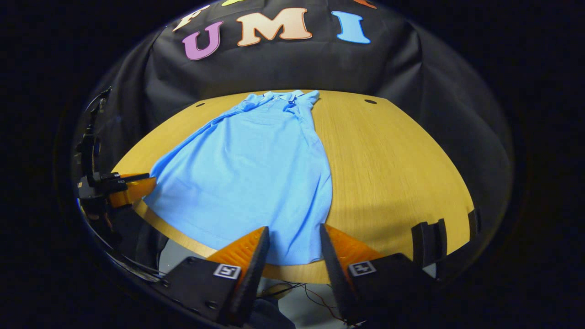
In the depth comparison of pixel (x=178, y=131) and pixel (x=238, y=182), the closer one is pixel (x=238, y=182).
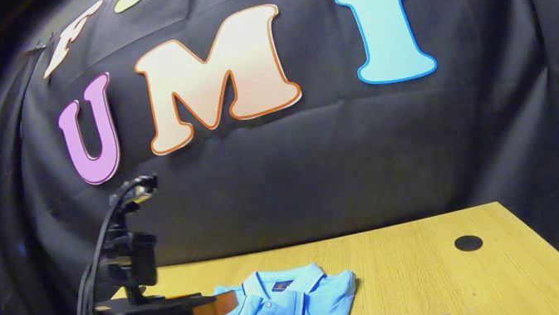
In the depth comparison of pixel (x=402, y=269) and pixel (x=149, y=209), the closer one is pixel (x=402, y=269).
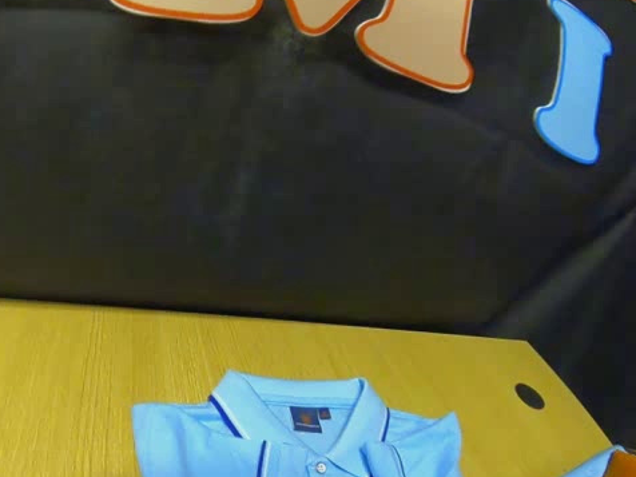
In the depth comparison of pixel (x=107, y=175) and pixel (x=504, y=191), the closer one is pixel (x=107, y=175).
